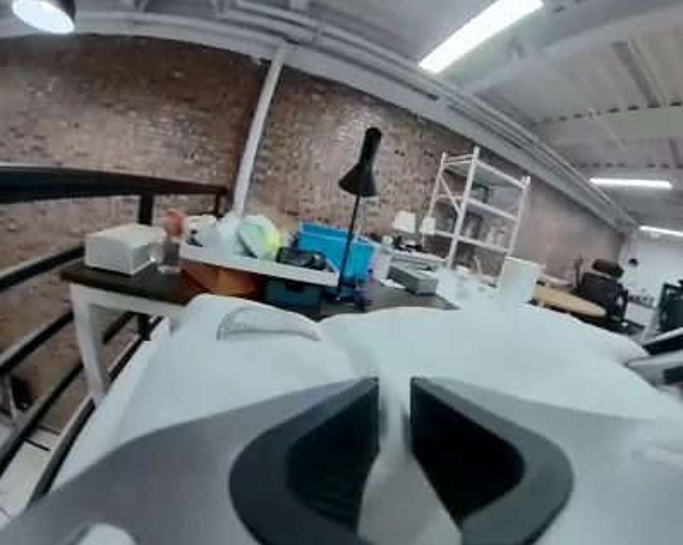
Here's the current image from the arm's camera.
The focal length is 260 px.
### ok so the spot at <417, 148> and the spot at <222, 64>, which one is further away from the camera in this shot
The spot at <417, 148>

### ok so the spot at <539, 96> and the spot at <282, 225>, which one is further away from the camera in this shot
The spot at <539, 96>

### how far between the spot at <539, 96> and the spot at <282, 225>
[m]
3.33 m

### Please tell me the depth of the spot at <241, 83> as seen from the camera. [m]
2.26 m

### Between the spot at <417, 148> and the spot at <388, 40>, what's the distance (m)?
1.29 m

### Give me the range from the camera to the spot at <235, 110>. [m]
2.34 m

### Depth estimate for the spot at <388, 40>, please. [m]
2.15 m

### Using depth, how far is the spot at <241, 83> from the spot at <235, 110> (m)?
0.30 m

